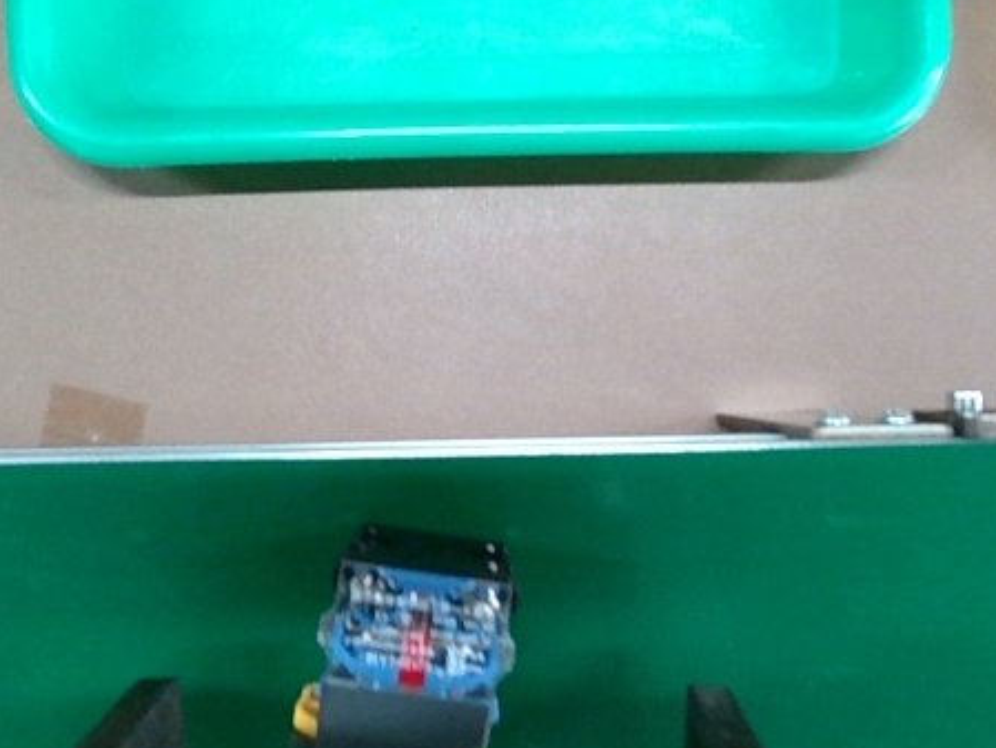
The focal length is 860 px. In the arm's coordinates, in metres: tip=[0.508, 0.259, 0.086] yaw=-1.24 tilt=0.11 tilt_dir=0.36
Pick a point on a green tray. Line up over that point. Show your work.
Green tray: pixel (449, 136)
Spot straight below the gripper: (441, 707)
Error right in the picture ≈ 0.001 m
Error up in the picture ≈ 0.128 m
Picture right, in the arm's axes = (cos(yaw), sin(yaw)) = (cos(-1.24), sin(-1.24)) = (0.325, -0.946)
Picture up, in the arm's axes = (-sin(yaw), cos(yaw)) = (0.946, 0.325)
Move = error right * picture right + error up * picture up = 0.001 * (0.325, -0.946) + 0.128 * (0.946, 0.325) = (0.121, 0.041) m
Target = tip + move = (0.508, 0.259) + (0.121, 0.041) = (0.629, 0.300) m
Distance to move = sqrt(0.121^2 + 0.041^2) = 0.128 m
Already lined up (within 0.02 m)? 0.128 >= 0.02, so no
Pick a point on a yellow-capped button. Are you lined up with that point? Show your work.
Yellow-capped button: pixel (415, 635)
Spot straight below the gripper: (441, 707)
Error right in the picture ≈ -0.003 m
Error up in the picture ≈ 0.018 m
Picture right, in the arm's axes = (cos(yaw), sin(yaw)) = (cos(-1.24), sin(-1.24)) = (0.325, -0.946)
Picture up, in the arm's axes = (-sin(yaw), cos(yaw)) = (0.946, 0.325)
Move = error right * picture right + error up * picture up = -0.003 * (0.325, -0.946) + 0.018 * (0.946, 0.325) = (0.016, 0.009) m
Target = tip + move = (0.508, 0.259) + (0.016, 0.009) = (0.524, 0.268) m
Distance to move = sqrt(0.016^2 + 0.009^2) = 0.018 m
Lined up (within 0.02 m)? 0.018 < 0.02, so yes
